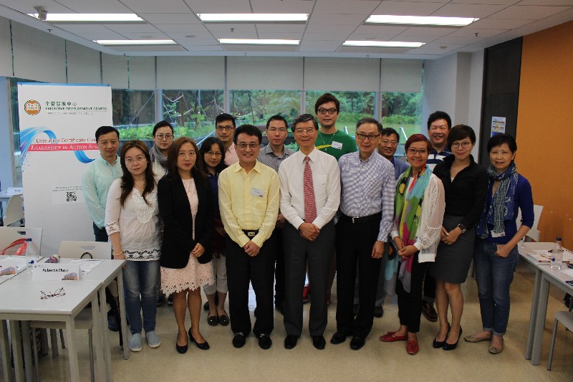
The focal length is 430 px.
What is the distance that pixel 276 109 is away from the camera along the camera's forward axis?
9547 millimetres

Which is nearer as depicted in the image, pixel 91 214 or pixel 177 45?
pixel 91 214

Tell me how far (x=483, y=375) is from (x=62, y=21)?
608 cm

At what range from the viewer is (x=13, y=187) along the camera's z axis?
6.23 m

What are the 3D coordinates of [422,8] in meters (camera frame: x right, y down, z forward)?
(1.53, -2.05, 4.80)

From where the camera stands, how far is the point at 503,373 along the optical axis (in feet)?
9.97

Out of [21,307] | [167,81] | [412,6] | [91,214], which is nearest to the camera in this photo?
[21,307]

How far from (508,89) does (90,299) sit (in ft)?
21.5

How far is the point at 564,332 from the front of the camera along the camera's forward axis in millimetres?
3697

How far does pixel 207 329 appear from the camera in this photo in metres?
3.65

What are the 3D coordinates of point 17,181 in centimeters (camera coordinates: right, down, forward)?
(-410, -14, 650)

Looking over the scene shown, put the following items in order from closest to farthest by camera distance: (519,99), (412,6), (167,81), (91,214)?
(91,214) < (412,6) < (519,99) < (167,81)

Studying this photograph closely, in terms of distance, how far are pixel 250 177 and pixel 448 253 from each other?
1.58 metres

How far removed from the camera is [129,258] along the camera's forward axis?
3143mm

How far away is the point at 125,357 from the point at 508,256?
2.93m

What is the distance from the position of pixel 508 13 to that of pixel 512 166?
8.89ft

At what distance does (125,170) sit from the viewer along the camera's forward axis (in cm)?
310

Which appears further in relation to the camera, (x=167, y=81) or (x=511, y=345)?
(x=167, y=81)

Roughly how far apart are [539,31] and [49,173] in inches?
253

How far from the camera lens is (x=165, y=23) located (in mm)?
5633

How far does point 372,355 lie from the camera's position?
3.26 meters

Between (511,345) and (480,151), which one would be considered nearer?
(511,345)

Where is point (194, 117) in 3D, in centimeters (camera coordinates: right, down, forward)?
(-205, -165, 952)
